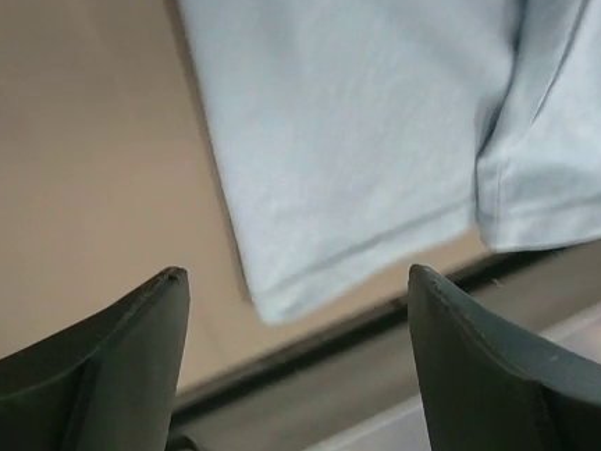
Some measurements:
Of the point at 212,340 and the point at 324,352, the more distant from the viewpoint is the point at 324,352.
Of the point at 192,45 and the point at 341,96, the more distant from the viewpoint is the point at 341,96.
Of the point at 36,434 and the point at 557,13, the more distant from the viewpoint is the point at 557,13.
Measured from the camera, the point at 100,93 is 0.17 meters away.
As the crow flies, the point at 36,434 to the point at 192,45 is 0.13 meters.
